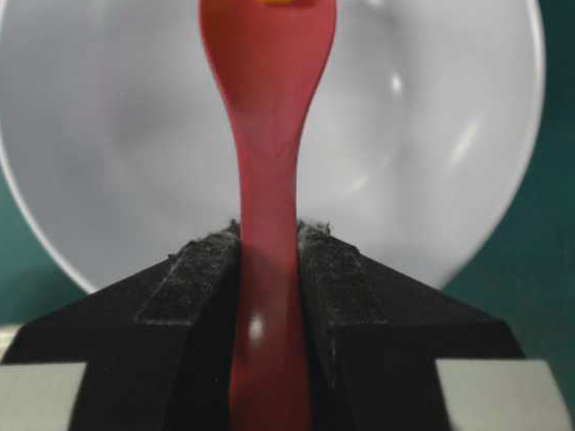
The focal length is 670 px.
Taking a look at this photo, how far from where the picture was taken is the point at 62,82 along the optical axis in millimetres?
214

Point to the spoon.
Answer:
(267, 115)

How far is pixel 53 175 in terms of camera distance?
0.207 m

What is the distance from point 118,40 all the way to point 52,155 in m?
0.046

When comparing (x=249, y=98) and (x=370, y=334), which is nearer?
(x=370, y=334)

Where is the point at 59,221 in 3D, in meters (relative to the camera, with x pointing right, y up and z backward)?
(-0.068, -0.002, -0.201)

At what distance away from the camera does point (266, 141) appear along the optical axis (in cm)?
16.1

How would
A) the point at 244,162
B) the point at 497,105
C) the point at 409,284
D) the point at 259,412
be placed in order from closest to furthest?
the point at 409,284
the point at 259,412
the point at 244,162
the point at 497,105

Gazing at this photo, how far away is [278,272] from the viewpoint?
15.1 cm

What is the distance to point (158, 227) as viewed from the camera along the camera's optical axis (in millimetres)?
226

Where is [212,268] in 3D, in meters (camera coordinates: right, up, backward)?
(-0.014, -0.010, -0.122)

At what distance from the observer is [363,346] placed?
0.291 feet

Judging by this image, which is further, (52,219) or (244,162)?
(52,219)

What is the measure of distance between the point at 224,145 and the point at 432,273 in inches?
3.70

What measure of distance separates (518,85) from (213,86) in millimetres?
103

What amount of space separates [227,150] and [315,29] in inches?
3.13

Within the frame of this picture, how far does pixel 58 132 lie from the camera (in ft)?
0.697

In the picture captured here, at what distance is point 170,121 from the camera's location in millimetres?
237
